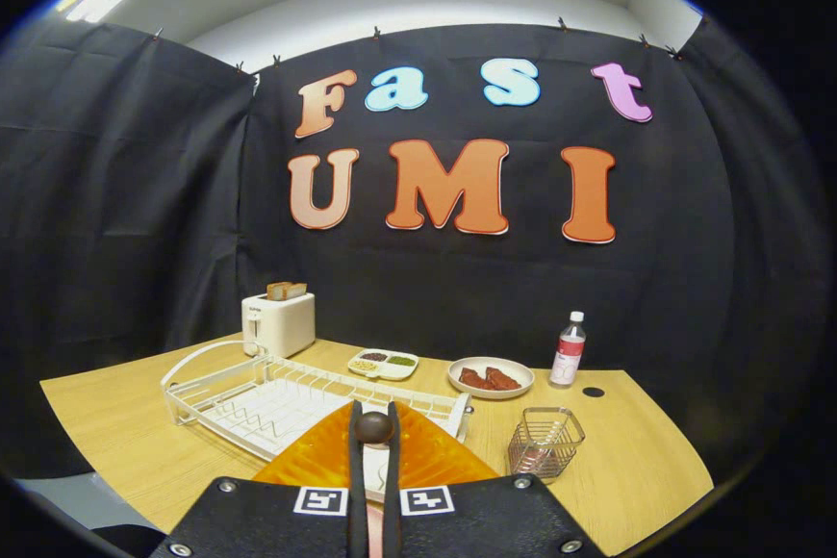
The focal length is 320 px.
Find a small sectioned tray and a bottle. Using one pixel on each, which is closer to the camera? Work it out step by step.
Small sectioned tray: at (384, 363), depth ≈ 69.8 cm
Bottle: at (567, 350), depth ≈ 53.3 cm
Compare the depths: 53.3 < 69.8
Closer to the camera: bottle
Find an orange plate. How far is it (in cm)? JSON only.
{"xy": [317, 463], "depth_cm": 8.9}
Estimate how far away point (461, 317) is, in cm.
82.1
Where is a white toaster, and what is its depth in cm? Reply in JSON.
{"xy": [277, 324], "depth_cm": 67.2}
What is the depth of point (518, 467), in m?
0.262
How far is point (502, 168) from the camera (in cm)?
75.2
